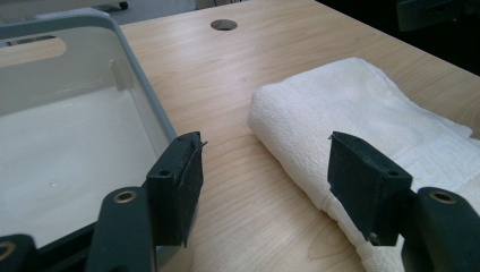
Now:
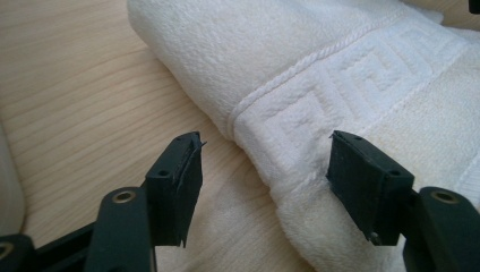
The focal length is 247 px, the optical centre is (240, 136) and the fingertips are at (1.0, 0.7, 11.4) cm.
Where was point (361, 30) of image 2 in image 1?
[409, 145]
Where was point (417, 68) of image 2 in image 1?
[451, 175]
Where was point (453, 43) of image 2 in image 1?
[478, 158]
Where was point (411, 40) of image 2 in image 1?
[446, 153]
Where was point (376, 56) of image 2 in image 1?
[421, 164]
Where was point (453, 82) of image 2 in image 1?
[478, 187]
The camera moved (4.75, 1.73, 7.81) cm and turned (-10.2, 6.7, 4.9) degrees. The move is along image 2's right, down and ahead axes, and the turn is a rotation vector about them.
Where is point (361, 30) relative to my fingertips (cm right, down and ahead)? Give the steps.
Match in image 1: (409, 145)
Lens distortion: small
With the camera's turn undone = (409, 145) rotated by (10.2, -6.7, -4.9) degrees = (370, 89)
Parallax in y = 89 − 30 = 59 px
Pixels from centre = 89 − 136 = -47 px
Depth = (focal length × move down − pixels from centre × move ahead) / parallax = (247 × 1.73 − (-47) × 7.81) / 59 = (427.31 − (-367.07)) / 59 = 794.38 / 59 = 13.5 cm
Right of the camera = (x − centre x) × depth / focal length = (361 − 240) × 13.5 / 247 = 6.6 cm
Down from the camera = (y − centre y) × depth / focal length = (30 − 136) × 13.5 / 247 = -5.8 cm
From the fingertips = (right, down, depth) − fingertips = (6.6, -5.8, 13.5) − (1.0, 0.7, 11.4) = (5.6, -6.5, 2.1) cm
Would the fingertips close on that exact spot? no
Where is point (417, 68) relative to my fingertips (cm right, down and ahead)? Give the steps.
Match in image 1: (451, 175)
Lens distortion: small
With the camera's turn undone = (451, 175) rotated by (10.2, -6.7, -4.9) degrees = (405, 114)
Parallax in y = 114 − 68 = 46 px
Pixels from centre = 114 − 136 = -22 px
Depth = (focal length × move down − pixels from centre × move ahead) / parallax = (247 × 1.73 − (-22) × 7.81) / 46 = (427.31 − (-171.82)) / 46 = 599.13 / 46 = 13.0 cm
Right of the camera = (x − centre x) × depth / focal length = (417 − 240) × 13.0 / 247 = 9.3 cm
Down from the camera = (y − centre y) × depth / focal length = (68 − 136) × 13.0 / 247 = -3.6 cm
From the fingertips = (right, down, depth) − fingertips = (9.3, -3.6, 13.0) − (1.0, 0.7, 11.4) = (8.3, -4.3, 1.6) cm
Would the fingertips close on that exact spot? no
